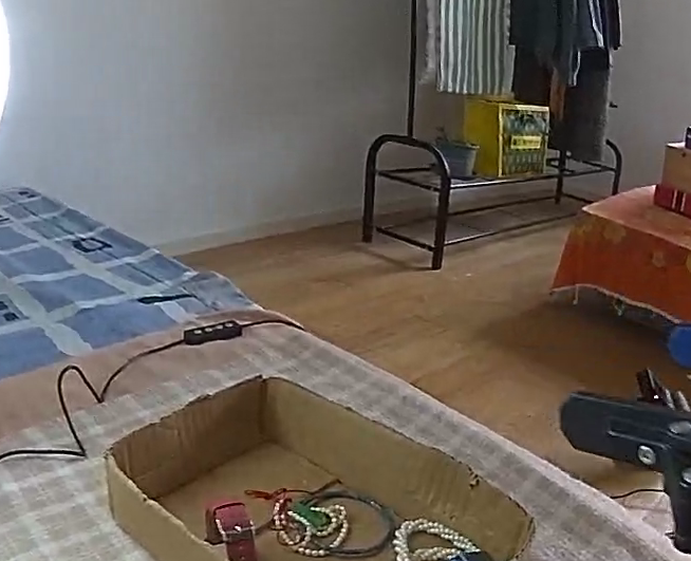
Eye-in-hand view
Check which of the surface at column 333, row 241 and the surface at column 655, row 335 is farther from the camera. surface at column 333, row 241
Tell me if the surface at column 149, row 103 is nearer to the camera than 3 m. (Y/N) Y
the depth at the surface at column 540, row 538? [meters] 0.45
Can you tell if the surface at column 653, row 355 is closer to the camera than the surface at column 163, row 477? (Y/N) N
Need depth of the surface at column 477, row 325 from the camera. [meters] 1.64
